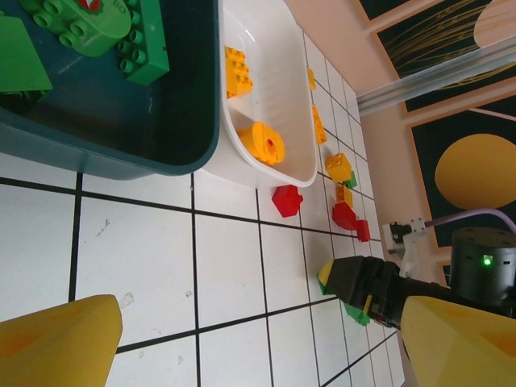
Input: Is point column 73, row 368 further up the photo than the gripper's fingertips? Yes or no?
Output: no
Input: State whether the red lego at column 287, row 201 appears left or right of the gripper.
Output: right
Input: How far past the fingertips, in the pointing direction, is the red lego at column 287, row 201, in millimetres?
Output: 278 millimetres
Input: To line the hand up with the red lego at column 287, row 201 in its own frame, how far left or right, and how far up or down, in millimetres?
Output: 35 millimetres right; 107 millimetres down
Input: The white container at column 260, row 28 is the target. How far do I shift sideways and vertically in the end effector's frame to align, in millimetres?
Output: 2 millimetres right; 83 millimetres up
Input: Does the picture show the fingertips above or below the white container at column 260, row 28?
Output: below
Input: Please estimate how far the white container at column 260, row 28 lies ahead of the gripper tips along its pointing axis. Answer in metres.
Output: 0.396 metres
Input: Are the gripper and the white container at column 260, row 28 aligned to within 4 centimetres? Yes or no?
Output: no
